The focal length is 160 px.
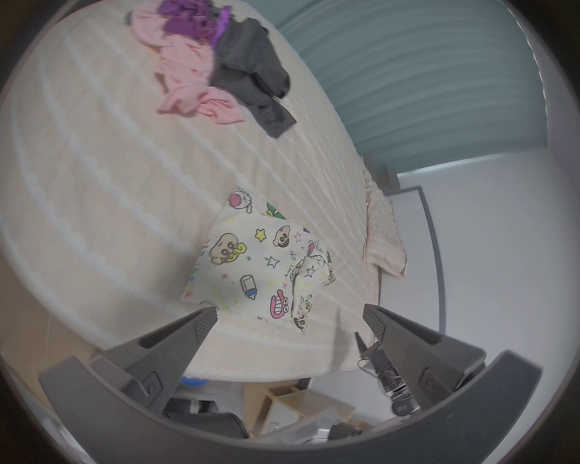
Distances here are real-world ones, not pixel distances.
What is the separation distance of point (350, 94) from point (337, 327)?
1.642m

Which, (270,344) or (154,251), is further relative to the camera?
(270,344)

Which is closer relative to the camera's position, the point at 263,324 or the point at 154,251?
the point at 154,251

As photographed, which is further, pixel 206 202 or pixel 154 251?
pixel 206 202

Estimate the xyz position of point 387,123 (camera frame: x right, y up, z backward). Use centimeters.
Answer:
(89.2, 99.9, -110.6)

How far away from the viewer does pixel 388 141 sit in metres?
1.252

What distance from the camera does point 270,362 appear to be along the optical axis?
25.3 cm

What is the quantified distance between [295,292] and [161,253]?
0.218m

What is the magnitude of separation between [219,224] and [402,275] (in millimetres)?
1117

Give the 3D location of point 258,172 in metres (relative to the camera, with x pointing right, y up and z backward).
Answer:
(-0.062, 0.118, -0.299)

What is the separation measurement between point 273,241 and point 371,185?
3.542ft

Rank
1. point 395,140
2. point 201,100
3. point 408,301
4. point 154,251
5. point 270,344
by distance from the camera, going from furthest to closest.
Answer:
point 395,140 → point 408,301 → point 270,344 → point 201,100 → point 154,251

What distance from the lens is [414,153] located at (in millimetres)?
1232

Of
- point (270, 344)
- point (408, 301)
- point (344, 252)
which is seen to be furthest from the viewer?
point (408, 301)

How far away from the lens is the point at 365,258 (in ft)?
2.592

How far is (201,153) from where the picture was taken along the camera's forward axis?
0.213 metres

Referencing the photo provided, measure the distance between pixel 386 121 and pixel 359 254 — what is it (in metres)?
1.300

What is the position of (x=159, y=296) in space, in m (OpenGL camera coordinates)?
(-0.157, -0.078, -0.147)

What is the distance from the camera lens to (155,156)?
0.159 metres

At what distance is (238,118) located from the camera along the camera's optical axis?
0.264 metres

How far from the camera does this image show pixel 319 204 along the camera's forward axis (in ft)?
1.546

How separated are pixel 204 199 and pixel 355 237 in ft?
2.125

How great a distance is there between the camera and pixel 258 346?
0.788 ft
